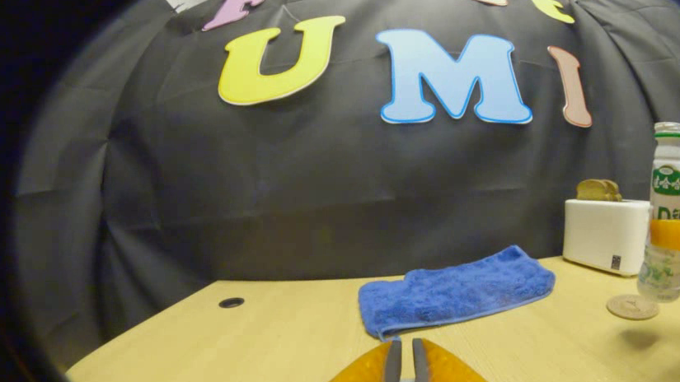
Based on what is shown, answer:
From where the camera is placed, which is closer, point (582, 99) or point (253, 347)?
point (253, 347)

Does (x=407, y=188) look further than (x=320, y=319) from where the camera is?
Yes

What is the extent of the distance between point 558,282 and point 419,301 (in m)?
0.295

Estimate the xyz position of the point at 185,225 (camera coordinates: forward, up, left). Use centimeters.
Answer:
(62.8, -8.4, 43.0)

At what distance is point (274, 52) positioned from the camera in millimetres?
617

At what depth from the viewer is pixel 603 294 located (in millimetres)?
241

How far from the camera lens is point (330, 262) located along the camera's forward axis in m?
0.590

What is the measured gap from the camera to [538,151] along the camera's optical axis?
1.654 feet

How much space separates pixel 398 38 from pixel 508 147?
1.379 ft

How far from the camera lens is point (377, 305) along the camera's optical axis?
365 millimetres

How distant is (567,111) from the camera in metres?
0.494

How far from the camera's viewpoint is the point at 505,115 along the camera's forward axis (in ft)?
1.702

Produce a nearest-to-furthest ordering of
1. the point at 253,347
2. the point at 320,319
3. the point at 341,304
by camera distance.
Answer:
the point at 253,347 → the point at 320,319 → the point at 341,304

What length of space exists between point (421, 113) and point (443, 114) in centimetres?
4.8

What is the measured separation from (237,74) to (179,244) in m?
0.529

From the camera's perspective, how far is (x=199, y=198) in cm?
62.1

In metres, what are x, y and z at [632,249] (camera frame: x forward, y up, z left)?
(0.248, -0.099, -0.528)

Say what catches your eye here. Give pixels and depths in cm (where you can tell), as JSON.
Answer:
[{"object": "bottle", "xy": [672, 190]}, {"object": "round coaster", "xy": [632, 306]}, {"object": "wooden table", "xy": [204, 371]}, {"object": "blue towel", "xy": [455, 289], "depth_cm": 37.3}, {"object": "white toaster", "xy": [606, 235], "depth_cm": 32.2}]
